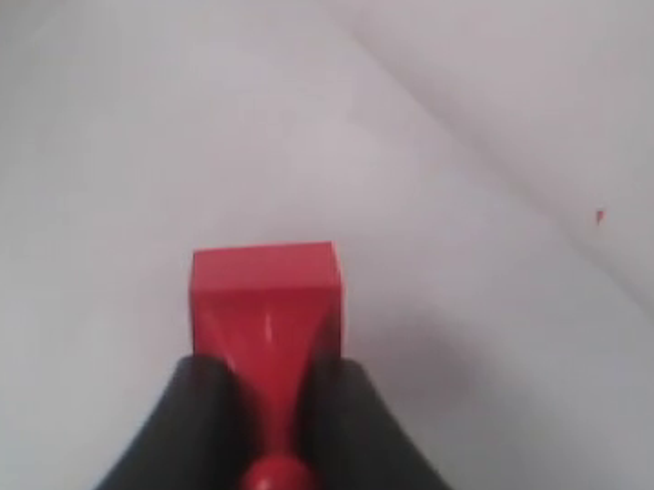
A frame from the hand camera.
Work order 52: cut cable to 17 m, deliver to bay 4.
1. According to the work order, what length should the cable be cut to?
The cable should be cut to 17 m.
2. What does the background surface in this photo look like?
It is a plain, smooth, pale whitish-grey surface.
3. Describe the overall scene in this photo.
A bright red, box-shaped object sits near the middle, just beyond two dark gripper fingers at the bottom edge. Behind it is a plain pale surface with soft shading, and a tiny red mark shows over on the right. The image is rather blurry.
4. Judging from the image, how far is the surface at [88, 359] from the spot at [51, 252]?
0.021 m
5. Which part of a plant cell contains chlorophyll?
Chlorophyll is found in the chloroplasts.
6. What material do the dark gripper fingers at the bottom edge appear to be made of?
Probably black plastic or rubber.
